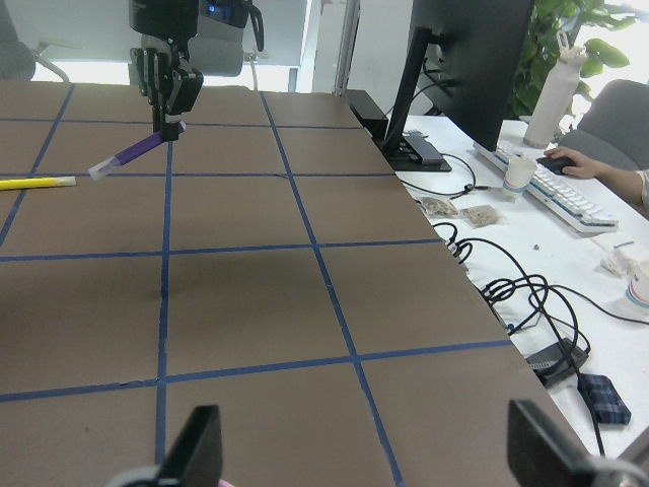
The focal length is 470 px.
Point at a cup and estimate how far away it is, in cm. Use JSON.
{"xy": [521, 167], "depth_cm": 116.3}
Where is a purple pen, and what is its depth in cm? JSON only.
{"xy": [140, 147], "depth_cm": 57.9}
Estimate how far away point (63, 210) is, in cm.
78.5
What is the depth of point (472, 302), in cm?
73.4
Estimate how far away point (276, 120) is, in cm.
119.0
